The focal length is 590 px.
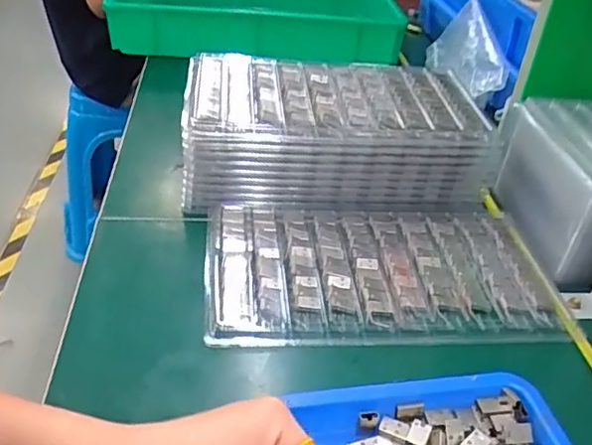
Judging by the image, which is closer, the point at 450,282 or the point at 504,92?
the point at 450,282

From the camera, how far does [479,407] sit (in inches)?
15.38

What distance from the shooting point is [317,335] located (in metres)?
0.447

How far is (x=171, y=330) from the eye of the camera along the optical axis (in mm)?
443

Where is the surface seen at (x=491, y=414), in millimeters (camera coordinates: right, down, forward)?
(127, 125, 386)

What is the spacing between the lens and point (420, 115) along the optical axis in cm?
57.4

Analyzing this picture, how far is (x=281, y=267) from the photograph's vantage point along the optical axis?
499 millimetres

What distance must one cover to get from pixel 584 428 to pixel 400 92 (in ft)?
1.141

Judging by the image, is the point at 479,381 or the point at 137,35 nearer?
the point at 479,381

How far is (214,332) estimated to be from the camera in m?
0.434

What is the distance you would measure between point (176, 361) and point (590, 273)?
35.3cm

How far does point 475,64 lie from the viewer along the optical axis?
753 mm

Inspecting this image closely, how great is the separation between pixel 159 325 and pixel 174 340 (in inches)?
0.76

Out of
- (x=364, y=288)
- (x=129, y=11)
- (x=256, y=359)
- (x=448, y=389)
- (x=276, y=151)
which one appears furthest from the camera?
(x=129, y=11)

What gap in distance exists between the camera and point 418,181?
0.575 metres

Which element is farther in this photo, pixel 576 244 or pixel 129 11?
pixel 129 11

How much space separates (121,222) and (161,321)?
135 mm

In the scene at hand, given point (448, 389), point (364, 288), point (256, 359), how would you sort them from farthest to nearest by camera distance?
point (364, 288), point (256, 359), point (448, 389)

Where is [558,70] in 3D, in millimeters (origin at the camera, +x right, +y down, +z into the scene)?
(283, -164, 639)

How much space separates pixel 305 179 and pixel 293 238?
6.6 cm

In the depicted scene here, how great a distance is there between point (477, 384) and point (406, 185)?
0.756 ft

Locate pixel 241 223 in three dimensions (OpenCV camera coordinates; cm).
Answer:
(-5.2, 0.1, 56.5)

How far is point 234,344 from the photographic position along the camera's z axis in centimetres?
43.7
